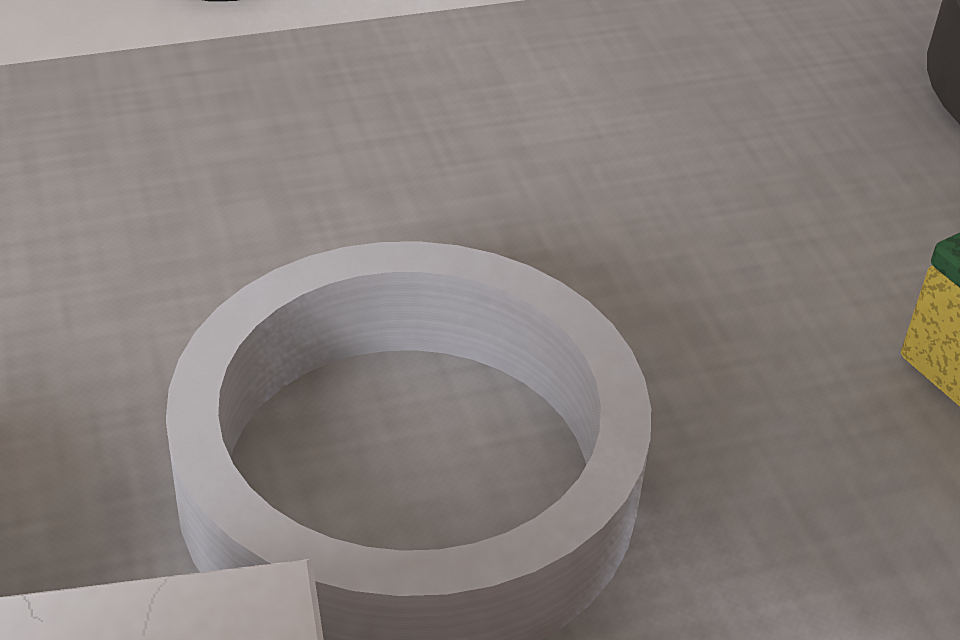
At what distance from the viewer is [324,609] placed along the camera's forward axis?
0.28 m

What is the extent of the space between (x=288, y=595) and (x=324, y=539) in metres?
0.04

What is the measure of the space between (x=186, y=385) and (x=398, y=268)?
5.5 cm

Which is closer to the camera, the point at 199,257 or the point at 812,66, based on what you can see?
the point at 199,257

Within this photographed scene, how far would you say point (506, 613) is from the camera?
286 mm

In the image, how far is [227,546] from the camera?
28.7 centimetres

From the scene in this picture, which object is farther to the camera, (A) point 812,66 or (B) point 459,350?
(A) point 812,66

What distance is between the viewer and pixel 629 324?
364mm

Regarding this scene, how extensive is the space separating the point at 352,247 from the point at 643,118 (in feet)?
0.38

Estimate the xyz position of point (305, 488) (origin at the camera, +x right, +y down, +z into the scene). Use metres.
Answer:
(-0.036, 0.035, 0.324)

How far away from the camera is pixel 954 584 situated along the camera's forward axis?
1.029ft

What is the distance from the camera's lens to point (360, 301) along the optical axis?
34.1cm

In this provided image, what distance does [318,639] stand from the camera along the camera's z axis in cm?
23.6

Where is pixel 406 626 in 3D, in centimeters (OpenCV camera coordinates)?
(-1.3, 5.6, 28.2)

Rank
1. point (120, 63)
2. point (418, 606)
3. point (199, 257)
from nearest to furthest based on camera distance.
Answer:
point (418, 606) → point (199, 257) → point (120, 63)

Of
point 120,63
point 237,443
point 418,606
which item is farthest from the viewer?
point 120,63

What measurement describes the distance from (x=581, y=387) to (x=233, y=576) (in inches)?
4.20

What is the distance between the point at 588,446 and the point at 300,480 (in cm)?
6.1

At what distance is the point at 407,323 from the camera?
1.144ft

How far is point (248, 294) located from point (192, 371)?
0.98 inches

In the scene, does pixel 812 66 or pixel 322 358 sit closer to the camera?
pixel 322 358

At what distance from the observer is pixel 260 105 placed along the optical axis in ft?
1.38

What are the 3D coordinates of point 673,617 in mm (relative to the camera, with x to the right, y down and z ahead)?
(38, 58, 305)
